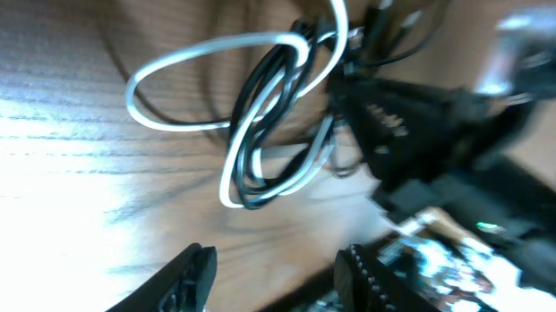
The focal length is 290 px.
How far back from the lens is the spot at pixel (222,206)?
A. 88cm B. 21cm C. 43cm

B

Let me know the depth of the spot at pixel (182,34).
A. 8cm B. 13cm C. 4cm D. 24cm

B

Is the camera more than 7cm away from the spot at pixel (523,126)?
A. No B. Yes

B

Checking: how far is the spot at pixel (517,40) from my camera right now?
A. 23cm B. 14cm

B

